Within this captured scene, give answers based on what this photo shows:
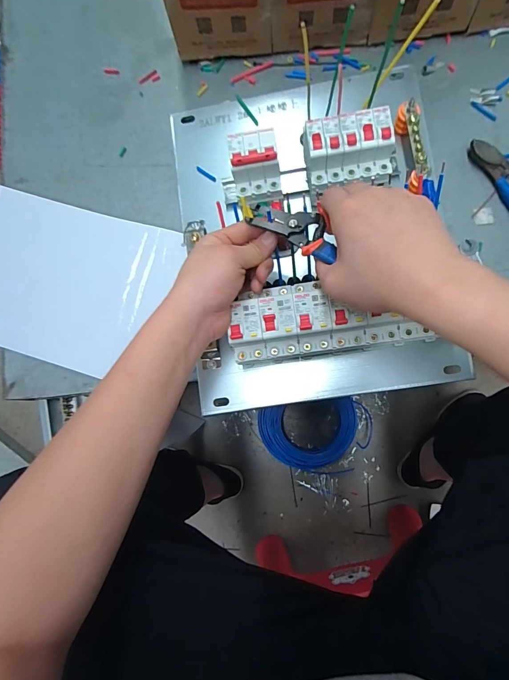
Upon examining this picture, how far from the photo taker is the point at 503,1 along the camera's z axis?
44.8 centimetres

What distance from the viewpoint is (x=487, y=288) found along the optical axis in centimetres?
23.0

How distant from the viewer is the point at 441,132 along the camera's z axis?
449mm

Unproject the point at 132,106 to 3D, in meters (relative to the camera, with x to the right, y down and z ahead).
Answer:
(-0.170, -0.325, 0.531)

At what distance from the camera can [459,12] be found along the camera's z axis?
0.459 m

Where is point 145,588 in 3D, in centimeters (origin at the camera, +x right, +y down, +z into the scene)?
(-11.8, 27.4, 35.5)

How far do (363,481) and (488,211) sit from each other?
613 millimetres

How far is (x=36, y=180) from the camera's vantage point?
0.519 meters

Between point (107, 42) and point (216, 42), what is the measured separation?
177 millimetres

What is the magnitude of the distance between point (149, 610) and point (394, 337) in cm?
39.5

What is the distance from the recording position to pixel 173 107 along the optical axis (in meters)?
0.519

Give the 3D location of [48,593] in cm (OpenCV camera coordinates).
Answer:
(-13.5, 16.9, 21.8)

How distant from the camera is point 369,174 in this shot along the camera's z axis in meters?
0.393

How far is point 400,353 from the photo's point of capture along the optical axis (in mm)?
388

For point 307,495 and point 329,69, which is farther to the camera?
point 307,495

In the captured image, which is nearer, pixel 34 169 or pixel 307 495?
pixel 34 169

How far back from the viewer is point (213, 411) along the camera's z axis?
15.98 inches

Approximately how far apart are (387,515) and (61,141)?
94.4 centimetres

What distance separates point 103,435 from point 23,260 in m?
0.424

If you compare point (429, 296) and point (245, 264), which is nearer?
point (429, 296)

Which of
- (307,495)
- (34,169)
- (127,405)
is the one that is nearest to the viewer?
(127,405)

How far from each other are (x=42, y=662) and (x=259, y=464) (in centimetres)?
64.1

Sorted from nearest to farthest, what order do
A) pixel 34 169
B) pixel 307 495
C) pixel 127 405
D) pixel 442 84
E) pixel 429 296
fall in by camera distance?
pixel 429 296
pixel 127 405
pixel 442 84
pixel 34 169
pixel 307 495
